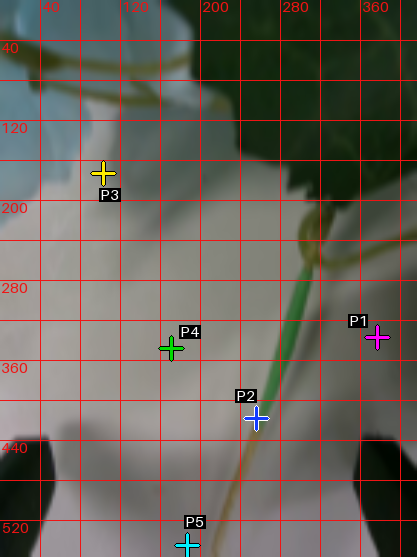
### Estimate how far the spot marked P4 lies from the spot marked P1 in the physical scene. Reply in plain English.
They're about 62 millimetres apart.

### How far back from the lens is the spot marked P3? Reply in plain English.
101 millimetres from the camera.

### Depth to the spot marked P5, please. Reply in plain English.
Roughly 113 millimetres from the viewpoint.

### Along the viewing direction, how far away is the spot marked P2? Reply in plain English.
That's 106 millimetres.

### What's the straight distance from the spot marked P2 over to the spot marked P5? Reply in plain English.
51 millimetres or so.

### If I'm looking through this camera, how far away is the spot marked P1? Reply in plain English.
Somewhere near 102 millimetres.

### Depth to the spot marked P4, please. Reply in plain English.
Estimated at 106 millimetres.

